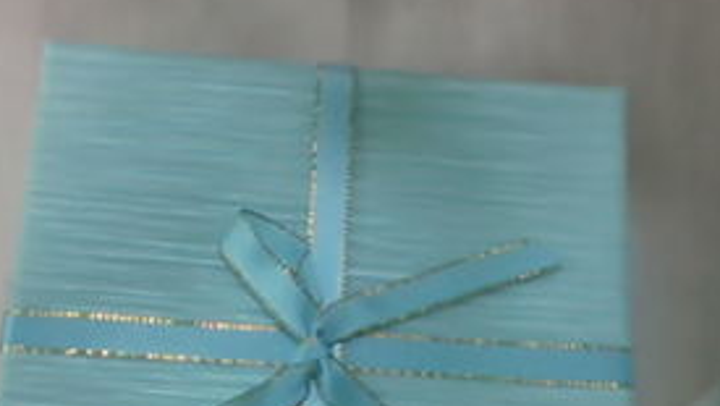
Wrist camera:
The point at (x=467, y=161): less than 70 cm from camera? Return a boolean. true
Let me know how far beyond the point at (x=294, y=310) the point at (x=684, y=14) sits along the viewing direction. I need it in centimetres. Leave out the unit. 10.8
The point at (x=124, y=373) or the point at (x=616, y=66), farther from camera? point at (x=616, y=66)
